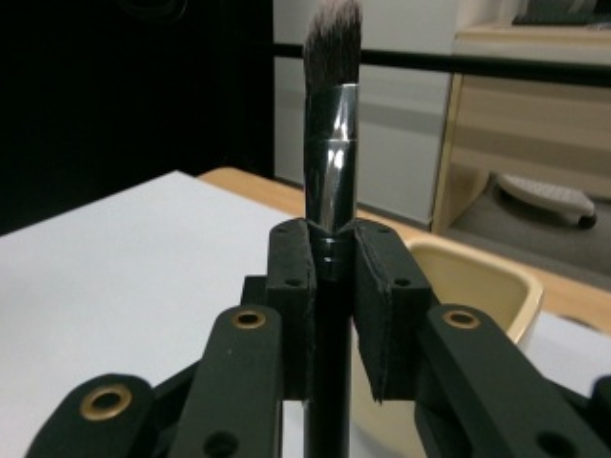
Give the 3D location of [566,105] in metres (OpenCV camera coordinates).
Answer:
(0.726, -0.344, 1.170)

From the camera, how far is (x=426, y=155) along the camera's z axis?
148.6 centimetres

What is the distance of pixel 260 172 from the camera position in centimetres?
179.3

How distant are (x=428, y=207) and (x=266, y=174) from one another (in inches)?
27.44

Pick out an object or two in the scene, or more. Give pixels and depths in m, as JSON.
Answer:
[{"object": "cup", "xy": [480, 287], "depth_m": 0.247}, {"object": "brush", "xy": [331, 105], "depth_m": 0.082}]

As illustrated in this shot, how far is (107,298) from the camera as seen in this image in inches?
14.96

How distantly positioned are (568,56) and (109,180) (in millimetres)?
1443

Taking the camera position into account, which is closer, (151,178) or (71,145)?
(71,145)

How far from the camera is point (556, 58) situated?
108.0cm

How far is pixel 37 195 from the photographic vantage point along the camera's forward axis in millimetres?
1291

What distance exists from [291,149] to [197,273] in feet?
4.979

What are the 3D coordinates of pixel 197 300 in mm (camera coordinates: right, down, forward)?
(-99, 66, 377)

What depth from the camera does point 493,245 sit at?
5.292ft

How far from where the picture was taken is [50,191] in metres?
1.319

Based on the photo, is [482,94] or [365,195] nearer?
[482,94]

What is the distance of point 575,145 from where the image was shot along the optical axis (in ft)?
3.961

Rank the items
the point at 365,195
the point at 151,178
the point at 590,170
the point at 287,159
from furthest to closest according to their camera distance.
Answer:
the point at 287,159 > the point at 365,195 > the point at 151,178 > the point at 590,170

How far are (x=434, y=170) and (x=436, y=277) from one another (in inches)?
51.38
